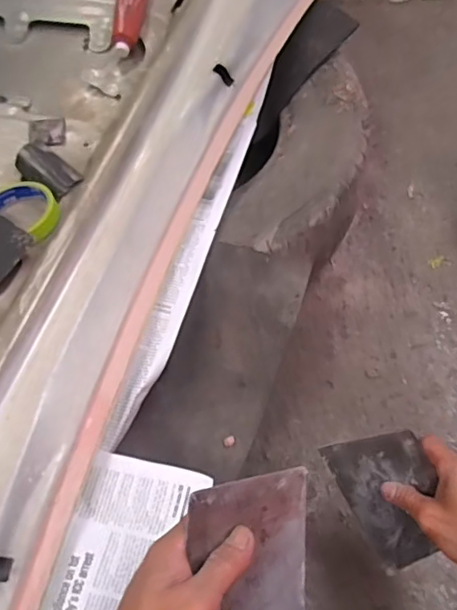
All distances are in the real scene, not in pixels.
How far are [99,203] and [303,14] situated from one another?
47.9 centimetres

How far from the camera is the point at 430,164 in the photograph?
0.916 m

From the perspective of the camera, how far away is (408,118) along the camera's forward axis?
987 mm

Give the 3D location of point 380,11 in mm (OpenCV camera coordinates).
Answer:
(350, -673, 1194)

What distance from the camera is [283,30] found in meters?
0.772

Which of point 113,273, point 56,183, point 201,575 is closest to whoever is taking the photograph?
point 201,575

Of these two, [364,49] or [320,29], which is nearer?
[320,29]

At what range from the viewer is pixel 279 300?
0.600m

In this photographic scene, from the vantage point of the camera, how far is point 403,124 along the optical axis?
0.977 metres

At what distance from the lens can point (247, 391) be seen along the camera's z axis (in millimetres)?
601

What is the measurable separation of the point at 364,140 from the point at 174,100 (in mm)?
267

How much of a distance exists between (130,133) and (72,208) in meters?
0.129

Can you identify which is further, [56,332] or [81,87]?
[81,87]

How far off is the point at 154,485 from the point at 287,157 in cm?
47.2

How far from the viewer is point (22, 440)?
45.5 centimetres

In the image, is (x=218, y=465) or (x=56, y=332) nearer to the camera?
(x=56, y=332)

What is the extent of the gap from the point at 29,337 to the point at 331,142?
465 millimetres

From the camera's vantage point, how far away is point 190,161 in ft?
2.100

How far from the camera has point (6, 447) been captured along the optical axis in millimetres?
448

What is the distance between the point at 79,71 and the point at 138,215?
31.8cm

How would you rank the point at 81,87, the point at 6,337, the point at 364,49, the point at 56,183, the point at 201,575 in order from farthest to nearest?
the point at 364,49, the point at 81,87, the point at 56,183, the point at 6,337, the point at 201,575

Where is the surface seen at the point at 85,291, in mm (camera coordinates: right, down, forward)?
(-143, -13, 530)

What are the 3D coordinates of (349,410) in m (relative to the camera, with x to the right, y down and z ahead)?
(0.166, 0.144, 0.697)
